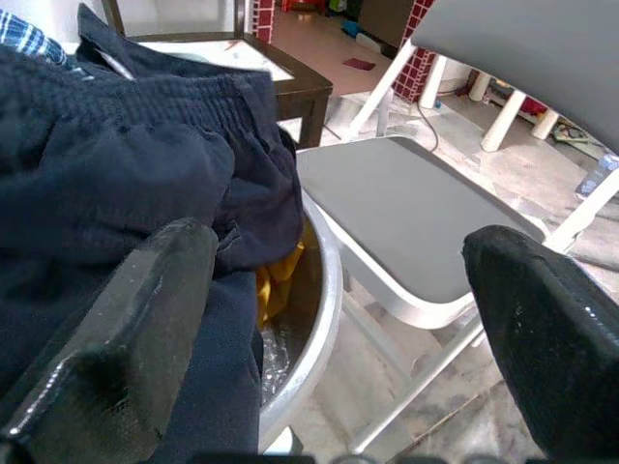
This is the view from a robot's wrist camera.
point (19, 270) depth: 12.9 cm
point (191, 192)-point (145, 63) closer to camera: point (191, 192)
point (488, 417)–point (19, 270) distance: 94.4 cm
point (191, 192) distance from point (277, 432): 11.0 cm
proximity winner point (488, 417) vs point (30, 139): point (30, 139)
